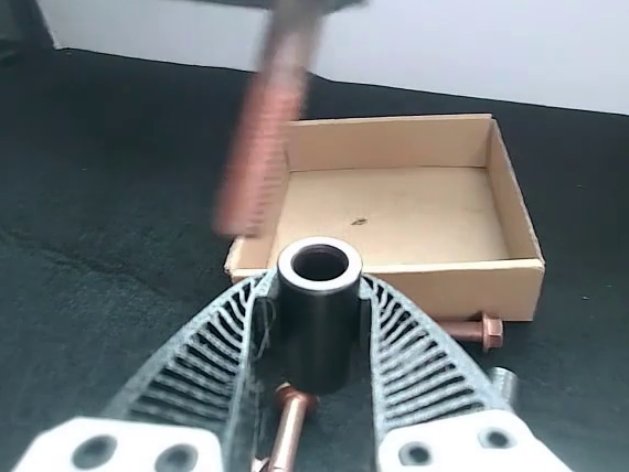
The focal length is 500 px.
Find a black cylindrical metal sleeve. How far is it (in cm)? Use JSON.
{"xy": [318, 329], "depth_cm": 11.7}
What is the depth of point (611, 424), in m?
0.222
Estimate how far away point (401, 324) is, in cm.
10.8
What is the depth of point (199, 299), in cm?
29.9
